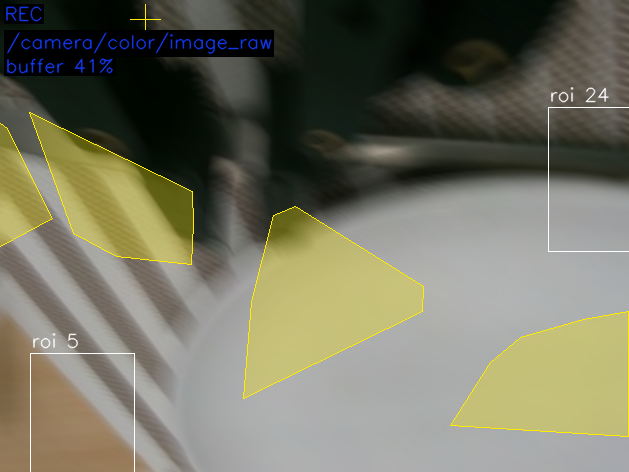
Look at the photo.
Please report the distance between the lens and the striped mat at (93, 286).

14.5 centimetres

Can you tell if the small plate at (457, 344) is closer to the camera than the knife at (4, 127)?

no

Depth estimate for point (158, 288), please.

14.3 centimetres

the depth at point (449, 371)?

14.7 centimetres

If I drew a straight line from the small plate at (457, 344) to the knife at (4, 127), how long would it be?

14.0 centimetres

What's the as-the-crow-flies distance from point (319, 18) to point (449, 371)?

12.9 centimetres

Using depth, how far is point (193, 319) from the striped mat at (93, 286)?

4.8 centimetres

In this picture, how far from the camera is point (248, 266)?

10.8 centimetres

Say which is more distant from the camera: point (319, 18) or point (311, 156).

point (311, 156)

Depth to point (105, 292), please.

14.6 centimetres

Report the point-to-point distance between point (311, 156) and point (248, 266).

4.5 centimetres

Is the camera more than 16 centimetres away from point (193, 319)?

no

